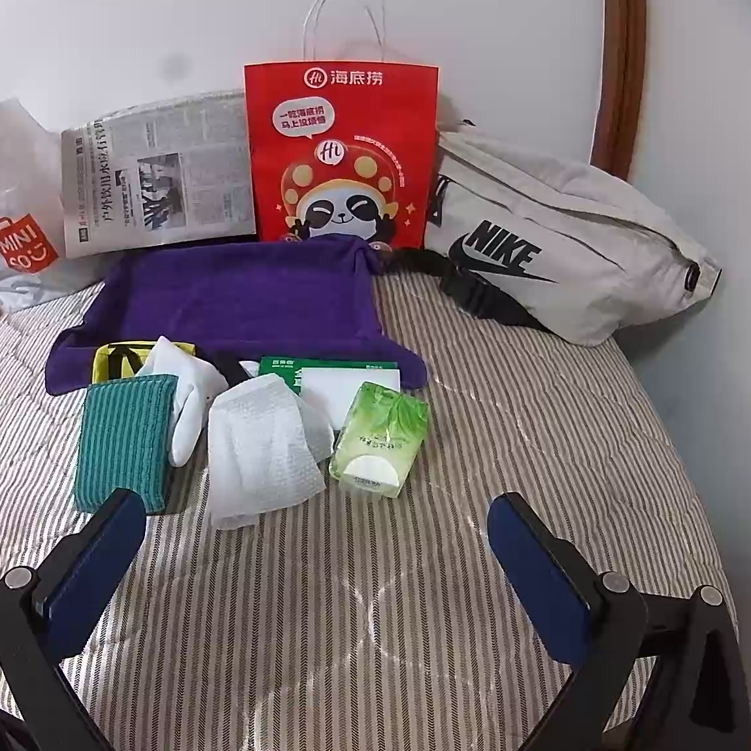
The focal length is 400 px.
The white textured cloth at pixel (267, 438) is roughly 9.3 cm across.
The estimated width of the green tissue pack is 5.6 cm.
Measured from the camera, the red paper bag at pixel (343, 137) is 42.3 cm away.
Weighing the white textured cloth at pixel (267, 438) against the yellow pouch for camera distance, the nearer is the white textured cloth.
